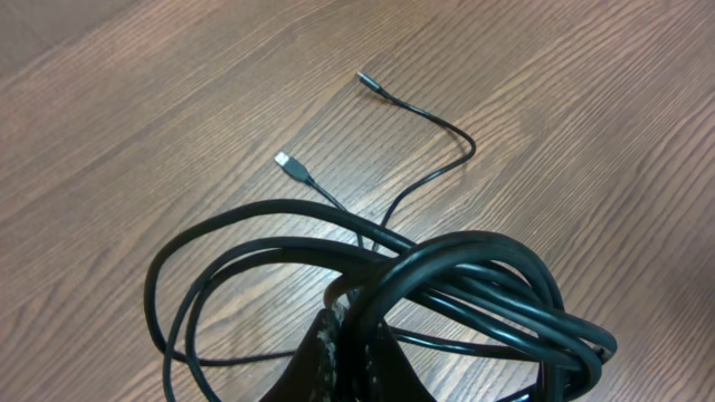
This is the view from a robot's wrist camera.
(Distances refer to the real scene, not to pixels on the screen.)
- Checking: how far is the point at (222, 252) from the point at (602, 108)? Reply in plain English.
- About 0.440 m, straight-line.
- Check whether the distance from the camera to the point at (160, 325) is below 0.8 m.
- yes
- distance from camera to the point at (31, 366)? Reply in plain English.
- Close to 0.317 m.
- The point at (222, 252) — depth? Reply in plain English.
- Somewhere near 0.350 m.
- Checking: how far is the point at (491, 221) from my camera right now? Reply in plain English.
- Depth: 0.364 m.
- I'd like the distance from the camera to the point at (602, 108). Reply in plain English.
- Looks like 0.407 m.
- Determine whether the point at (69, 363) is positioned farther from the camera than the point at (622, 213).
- no
